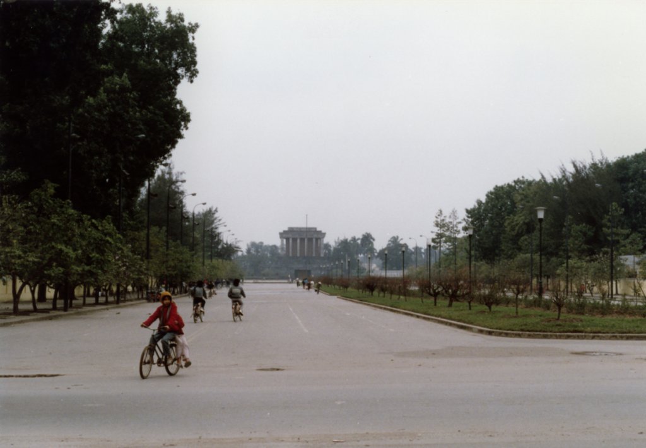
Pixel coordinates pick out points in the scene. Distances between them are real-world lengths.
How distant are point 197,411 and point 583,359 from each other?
32.6ft

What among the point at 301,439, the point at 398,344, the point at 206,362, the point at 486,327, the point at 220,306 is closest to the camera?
the point at 301,439

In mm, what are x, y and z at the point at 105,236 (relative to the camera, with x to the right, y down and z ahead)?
(-12169, 689, 44906)

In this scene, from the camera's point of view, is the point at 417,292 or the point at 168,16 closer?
the point at 168,16

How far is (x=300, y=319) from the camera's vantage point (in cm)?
3494

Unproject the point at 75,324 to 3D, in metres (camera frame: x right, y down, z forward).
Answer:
(-9.72, 3.95, 31.48)

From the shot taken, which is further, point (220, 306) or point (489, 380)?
point (220, 306)

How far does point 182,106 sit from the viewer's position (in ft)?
178

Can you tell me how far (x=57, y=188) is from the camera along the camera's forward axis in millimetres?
44562

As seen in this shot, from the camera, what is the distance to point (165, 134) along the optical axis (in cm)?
5181

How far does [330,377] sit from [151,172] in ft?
135

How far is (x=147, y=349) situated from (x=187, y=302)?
4662cm

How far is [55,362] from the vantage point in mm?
16984

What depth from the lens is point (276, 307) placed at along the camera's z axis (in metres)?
49.0

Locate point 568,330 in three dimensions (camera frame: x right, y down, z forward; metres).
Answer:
(7.52, 3.27, 24.53)

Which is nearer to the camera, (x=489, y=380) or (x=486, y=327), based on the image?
(x=489, y=380)

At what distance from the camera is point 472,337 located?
2442 cm

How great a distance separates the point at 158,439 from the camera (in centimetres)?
862

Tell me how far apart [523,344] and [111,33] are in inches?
1444

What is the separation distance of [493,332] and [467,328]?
101 inches

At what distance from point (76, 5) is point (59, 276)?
44.0 feet

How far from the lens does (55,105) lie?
40188 millimetres

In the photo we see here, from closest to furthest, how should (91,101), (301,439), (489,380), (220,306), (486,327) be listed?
(301,439) → (489,380) → (486,327) → (91,101) → (220,306)
